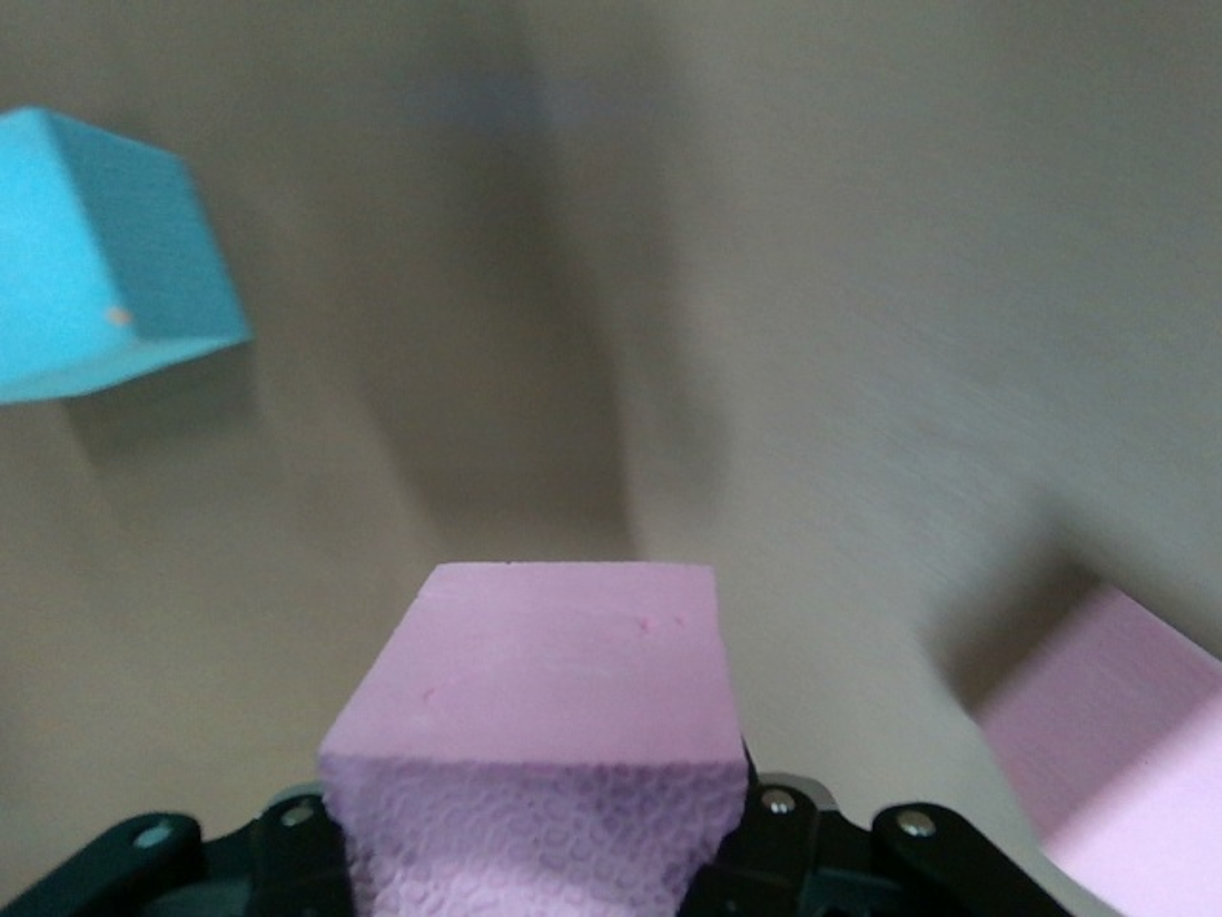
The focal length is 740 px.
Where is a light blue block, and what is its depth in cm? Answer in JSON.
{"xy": [117, 291], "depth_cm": 17.9}
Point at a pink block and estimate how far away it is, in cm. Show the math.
Location: (531, 755)
Edges: (325, 740), (739, 740)
Size in the image = 739 − 325 = 414 px
Actual size ≈ 5.8 cm
Depth = focal length × actual size ÷ size in the image = 740 × 5.8 ÷ 414 = 10.4 cm
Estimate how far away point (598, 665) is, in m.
0.12
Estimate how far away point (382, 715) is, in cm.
10.9
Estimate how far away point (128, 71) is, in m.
0.22
